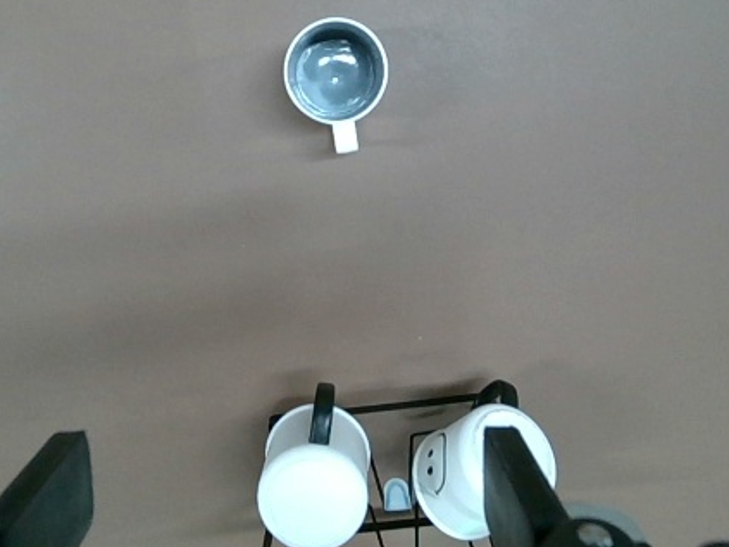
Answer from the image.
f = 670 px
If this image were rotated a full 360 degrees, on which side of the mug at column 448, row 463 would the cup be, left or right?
left

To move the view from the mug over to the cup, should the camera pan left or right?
left

